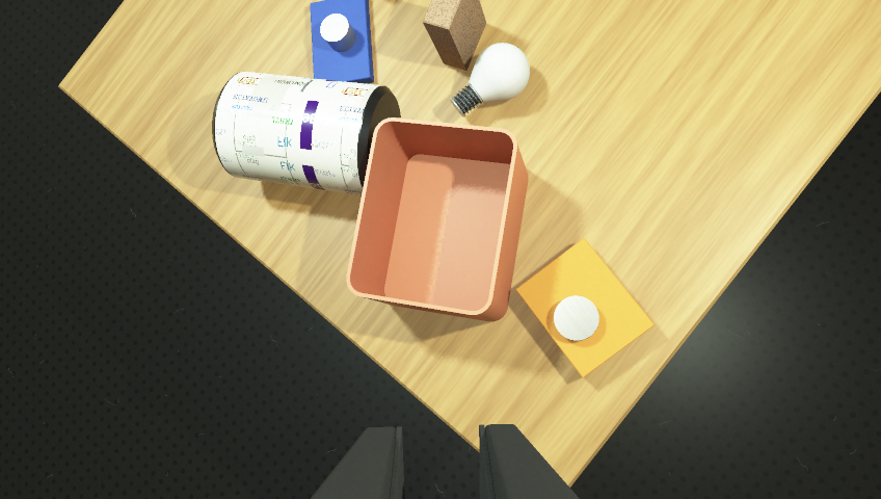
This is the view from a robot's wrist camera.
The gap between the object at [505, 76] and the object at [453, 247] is 0.023 m.
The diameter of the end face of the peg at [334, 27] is 0.021 m.
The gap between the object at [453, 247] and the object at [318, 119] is 0.004 m.
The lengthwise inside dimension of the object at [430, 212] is 0.107 m.
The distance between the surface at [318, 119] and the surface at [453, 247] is 0.125 m.
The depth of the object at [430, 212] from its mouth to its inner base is 0.071 m.
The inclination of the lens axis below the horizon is 75°.
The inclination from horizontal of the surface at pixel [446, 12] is 0°.
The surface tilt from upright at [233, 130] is 69°.
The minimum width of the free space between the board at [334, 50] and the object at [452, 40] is 0.053 m.
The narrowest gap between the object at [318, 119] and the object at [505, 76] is 0.035 m.
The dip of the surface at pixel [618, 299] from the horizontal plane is 0°.
